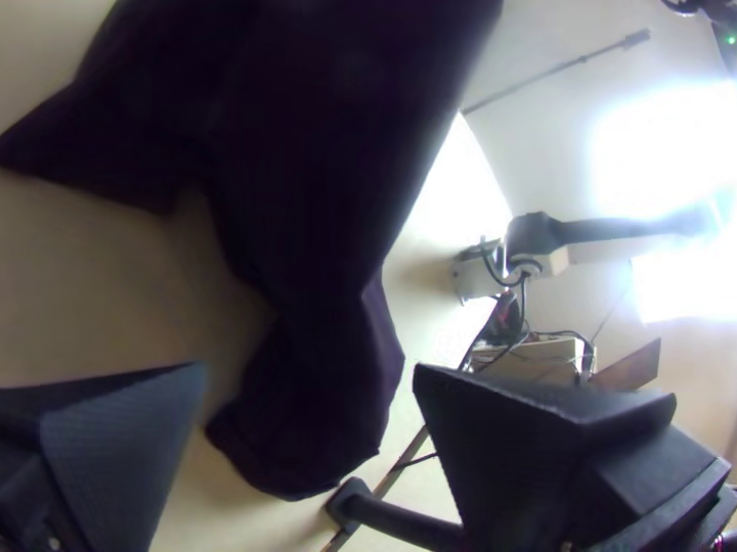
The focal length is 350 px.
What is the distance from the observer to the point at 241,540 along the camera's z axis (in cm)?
20.8

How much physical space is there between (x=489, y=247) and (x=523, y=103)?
3.137ft

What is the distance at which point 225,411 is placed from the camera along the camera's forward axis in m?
0.23

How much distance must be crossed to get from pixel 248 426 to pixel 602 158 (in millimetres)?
1378

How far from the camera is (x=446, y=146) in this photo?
55.1 cm

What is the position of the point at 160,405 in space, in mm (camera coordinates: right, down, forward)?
(-47, 30, 67)

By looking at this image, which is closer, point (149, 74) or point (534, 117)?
point (149, 74)

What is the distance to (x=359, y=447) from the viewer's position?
211mm

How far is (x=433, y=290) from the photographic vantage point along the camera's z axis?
434 millimetres

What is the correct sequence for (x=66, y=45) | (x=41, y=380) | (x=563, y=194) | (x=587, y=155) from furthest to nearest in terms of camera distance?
(x=563, y=194) > (x=587, y=155) > (x=66, y=45) > (x=41, y=380)

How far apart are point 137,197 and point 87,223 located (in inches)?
1.65

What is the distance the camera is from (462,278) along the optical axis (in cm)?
47.3

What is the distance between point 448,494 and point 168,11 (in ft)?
1.96

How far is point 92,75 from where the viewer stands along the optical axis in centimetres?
17.4

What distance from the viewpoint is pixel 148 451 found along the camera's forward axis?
61 millimetres

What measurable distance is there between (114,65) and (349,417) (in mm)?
307

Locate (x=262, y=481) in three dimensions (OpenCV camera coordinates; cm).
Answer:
(-7.3, 15.3, 22.0)

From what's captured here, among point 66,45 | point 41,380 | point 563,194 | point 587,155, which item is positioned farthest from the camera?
point 563,194

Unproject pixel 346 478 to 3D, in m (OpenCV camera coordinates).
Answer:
(-0.014, 0.189, 0.291)

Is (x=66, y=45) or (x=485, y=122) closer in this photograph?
(x=66, y=45)

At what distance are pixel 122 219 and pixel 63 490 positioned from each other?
220mm

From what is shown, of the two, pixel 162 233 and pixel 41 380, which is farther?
pixel 162 233

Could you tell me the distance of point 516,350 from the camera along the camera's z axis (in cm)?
92.0
